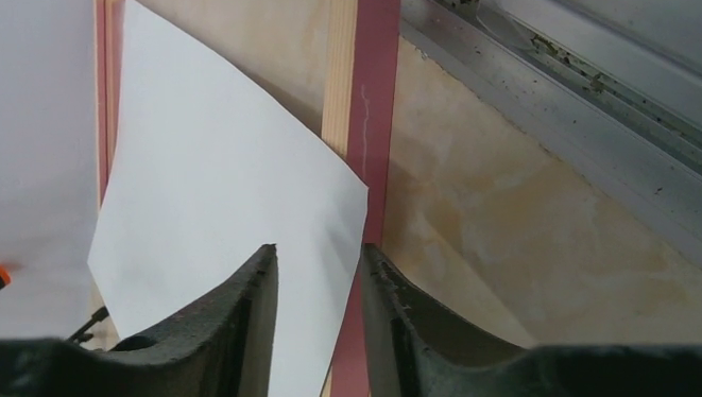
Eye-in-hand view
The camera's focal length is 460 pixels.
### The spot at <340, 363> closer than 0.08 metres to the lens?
no

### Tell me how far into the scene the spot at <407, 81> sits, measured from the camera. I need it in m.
0.161 metres or so.

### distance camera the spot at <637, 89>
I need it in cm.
Looks like 12.3 centimetres.

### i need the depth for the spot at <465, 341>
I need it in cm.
About 7.7 centimetres from the camera.

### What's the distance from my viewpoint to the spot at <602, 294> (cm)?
The spot at <602, 294> sits about 11.6 centimetres away.

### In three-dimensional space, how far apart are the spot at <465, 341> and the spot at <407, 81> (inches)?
Roughly 4.2 inches in a straight line.

